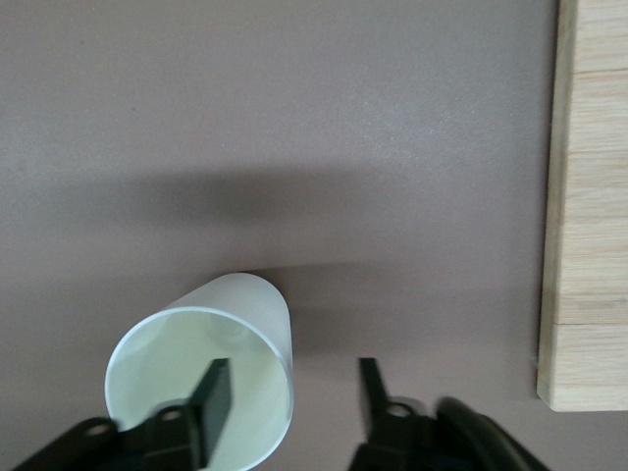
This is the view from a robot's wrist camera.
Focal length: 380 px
Q: How far are the spot at (41, 141) and the spot at (220, 392) from each other? Give it in inches. Just the number.
A: 6.8
Q: Range to the spot at (41, 141)? Give it in inches. Just the number.
A: 8.3
Q: Can you tell me whether the spot at (220, 392) or the spot at (493, 340) is closer to the camera?
A: spot at (220, 392)
Q: How far does the camera sit from the spot at (596, 413)? Give it in inches. Just the number.
A: 9.1
Q: Estimate the camera's range to the spot at (475, 339). Give it in inches. Just the number.
A: 8.8
Q: I'd like the distance from the camera to the spot at (311, 368). Give it in inches. Just the number.
A: 9.1
Q: How far from the camera would you say the spot at (434, 368) is? Give it in inches. Just the number.
A: 9.0
